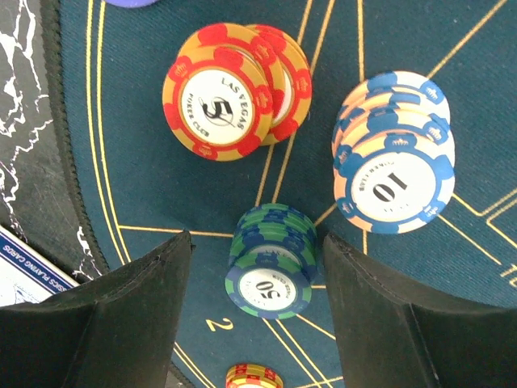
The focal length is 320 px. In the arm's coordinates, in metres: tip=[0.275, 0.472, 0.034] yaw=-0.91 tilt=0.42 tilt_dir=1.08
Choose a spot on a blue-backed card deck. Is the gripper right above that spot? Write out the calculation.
Blue-backed card deck: at (31, 279)
Where the gripper would land: (255, 239)
Error right in the picture ≈ -0.133 m
Error up in the picture ≈ -0.041 m
Picture right, in the arm's axes = (cos(yaw), sin(yaw)) = (cos(-0.91), sin(-0.91)) = (0.614, -0.790)
Picture up, in the arm's axes = (-sin(yaw), cos(yaw)) = (0.790, 0.614)
Move = error right × picture right + error up × picture up = -0.133 × (0.614, -0.790) + (-0.041) × (0.790, 0.614) = (-0.114, 0.080) m
Goal = tip + move = (0.275, 0.472) + (-0.114, 0.080) = (0.161, 0.552) m
Distance to move = √((-0.114)² + 0.080²) = 0.139 m
Lined up (within 0.02 m)? 0.139 ≥ 0.02, so no
